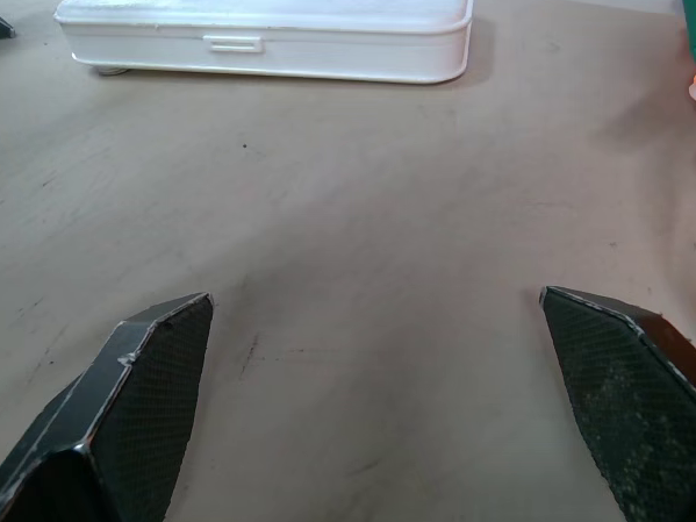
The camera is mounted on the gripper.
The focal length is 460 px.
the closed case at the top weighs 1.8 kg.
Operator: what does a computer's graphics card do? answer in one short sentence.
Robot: it renders the images that get shown on the screen.
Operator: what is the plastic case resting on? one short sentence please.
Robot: the plastic case is resting on a scuffed, pale surface.
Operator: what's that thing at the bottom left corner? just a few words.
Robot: a dark gripper finger
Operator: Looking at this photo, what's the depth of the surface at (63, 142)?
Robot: 174 millimeters
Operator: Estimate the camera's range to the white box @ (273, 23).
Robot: 175 millimeters
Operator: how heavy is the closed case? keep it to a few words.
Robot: 1.8 kg
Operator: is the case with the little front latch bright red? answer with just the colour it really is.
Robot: white
